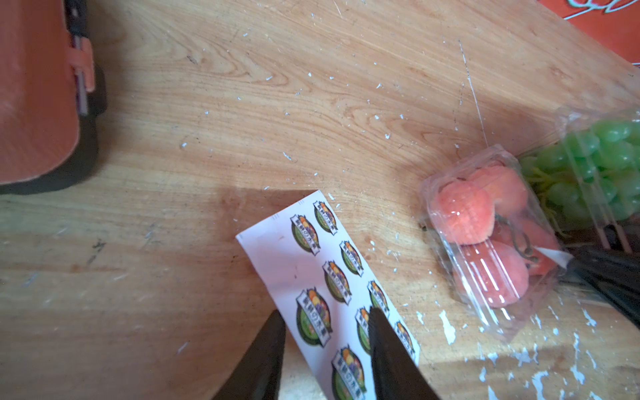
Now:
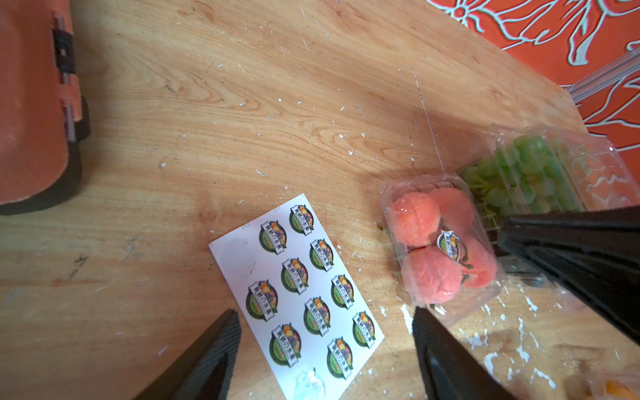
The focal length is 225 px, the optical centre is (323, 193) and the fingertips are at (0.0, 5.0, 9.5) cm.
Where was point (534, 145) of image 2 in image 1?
[619, 132]
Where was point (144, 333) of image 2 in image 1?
[164, 327]
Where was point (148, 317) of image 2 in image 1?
[167, 310]
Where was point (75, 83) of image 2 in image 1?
[88, 48]
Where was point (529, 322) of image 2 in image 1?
[586, 339]
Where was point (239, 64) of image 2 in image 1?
[266, 34]
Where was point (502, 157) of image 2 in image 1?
[576, 145]
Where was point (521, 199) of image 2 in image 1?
[599, 196]
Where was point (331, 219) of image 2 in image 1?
[364, 211]
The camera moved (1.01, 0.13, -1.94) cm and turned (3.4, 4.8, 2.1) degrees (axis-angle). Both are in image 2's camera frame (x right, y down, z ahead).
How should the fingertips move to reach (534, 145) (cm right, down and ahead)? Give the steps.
Same point in image 1: (619, 132)
Lens distortion: small
Without the rotation = (619, 132) rotated by (-3.4, -4.8, -2.1) degrees = (567, 142)
Shift in x = 567 - 534 = 33 px
Pixels from centre = 567 - 323 = 244 px
Depth = (focal length · move right - pixels from centre · move ahead) / shift = (225 · 1.01 - 244 · (-1.94)) / 33 = (227.25 - (-473.36)) / 33 = 700.61 / 33 = 21.2 cm
Right of the camera ≈ 20.0 cm
Down from the camera ≈ -4.2 cm
From the fingertips = (right, down, depth) - fingertips = (20.0, -4.2, 21.2) - (0.0, 5.0, 9.5) = (20.0, -9.2, 11.7) cm
Between the fingers? no
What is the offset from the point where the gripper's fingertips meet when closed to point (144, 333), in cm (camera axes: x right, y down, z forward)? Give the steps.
Same point in image 1: (164, 327)
Lens distortion: small
Without the rotation = (164, 327) rotated by (-3.4, -4.8, -2.1) degrees = (132, 363)
Shift in y = 363 - 333 = 30 px
Pixels from centre = 363 - 193 = 170 px
Depth = (focal length · move down - pixels from centre · move ahead) / shift = (225 · 0.13 - 170 · (-1.94)) / 30 = (29.25 - (-329.8)) / 30 = 359.05 / 30 = 12.0 cm
Right of the camera ≈ -9.6 cm
Down from the camera ≈ 7.0 cm
From the fingertips = (right, down, depth) - fingertips = (-9.6, 7.0, 12.0) - (0.0, 5.0, 9.5) = (-9.6, 2.0, 2.5) cm
Between the fingers? no
